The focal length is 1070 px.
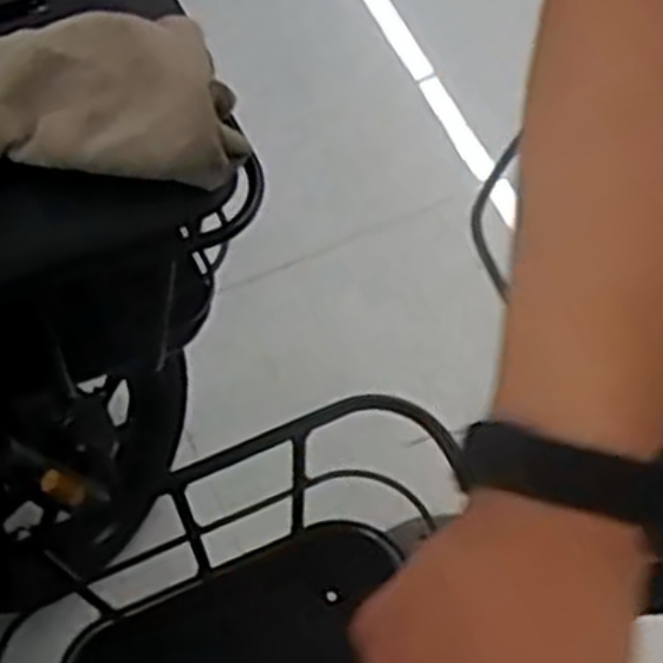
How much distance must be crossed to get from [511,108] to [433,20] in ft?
0.552

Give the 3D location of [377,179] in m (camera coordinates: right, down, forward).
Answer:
(0.055, -0.198, 1.435)

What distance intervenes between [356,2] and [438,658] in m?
1.338

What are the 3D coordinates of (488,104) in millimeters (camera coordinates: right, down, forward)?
(217, -323, 1601)

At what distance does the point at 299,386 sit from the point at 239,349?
94 mm

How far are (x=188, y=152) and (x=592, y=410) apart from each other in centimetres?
27.9

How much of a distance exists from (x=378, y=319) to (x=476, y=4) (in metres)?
0.516

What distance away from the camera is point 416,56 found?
163.6 cm

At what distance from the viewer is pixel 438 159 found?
4.781 feet

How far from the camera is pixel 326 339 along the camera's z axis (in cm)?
133.5

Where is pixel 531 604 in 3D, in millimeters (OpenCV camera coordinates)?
(63, 88, 355)

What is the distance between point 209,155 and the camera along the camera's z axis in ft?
1.878

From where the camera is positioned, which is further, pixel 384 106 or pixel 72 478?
pixel 384 106

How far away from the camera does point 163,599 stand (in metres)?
0.669

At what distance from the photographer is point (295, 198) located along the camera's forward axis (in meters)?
1.405

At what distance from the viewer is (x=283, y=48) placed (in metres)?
1.509

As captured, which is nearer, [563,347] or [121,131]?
[563,347]

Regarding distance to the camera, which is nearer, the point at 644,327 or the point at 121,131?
the point at 644,327

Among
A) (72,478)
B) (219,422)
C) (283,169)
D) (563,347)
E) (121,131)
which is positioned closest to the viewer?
(563,347)

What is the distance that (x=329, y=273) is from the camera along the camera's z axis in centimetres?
135.8

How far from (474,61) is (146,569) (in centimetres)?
88.9

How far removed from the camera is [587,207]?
376mm

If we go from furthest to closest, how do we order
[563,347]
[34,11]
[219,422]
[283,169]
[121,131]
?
[283,169] > [219,422] > [34,11] > [121,131] > [563,347]
